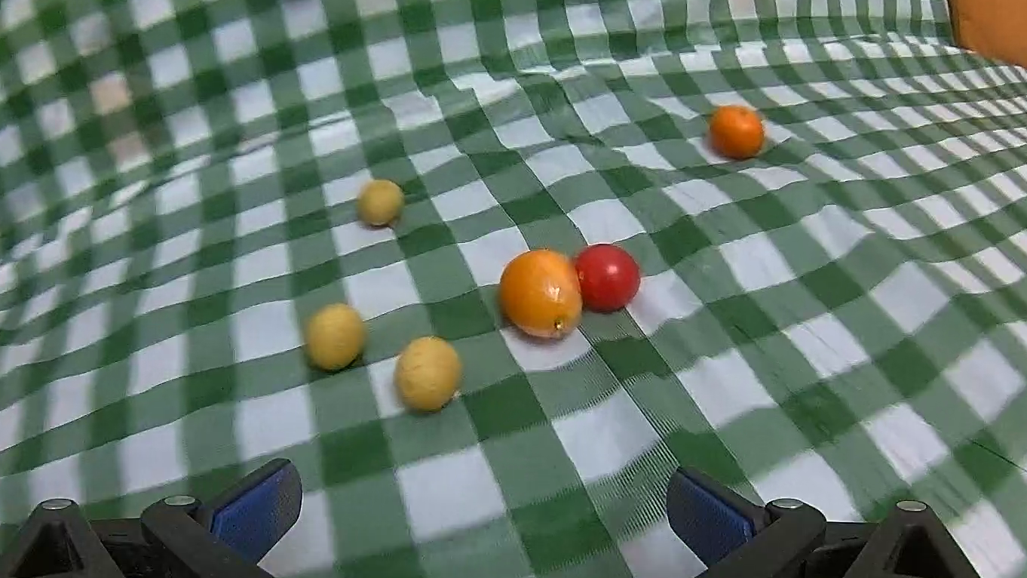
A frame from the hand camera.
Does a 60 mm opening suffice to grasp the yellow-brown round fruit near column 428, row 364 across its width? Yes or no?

yes

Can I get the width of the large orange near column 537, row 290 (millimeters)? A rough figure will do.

about 34 mm

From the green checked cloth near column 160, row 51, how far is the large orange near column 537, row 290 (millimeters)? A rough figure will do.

about 387 mm

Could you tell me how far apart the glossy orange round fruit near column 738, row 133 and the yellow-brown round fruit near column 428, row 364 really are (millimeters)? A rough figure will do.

about 251 mm

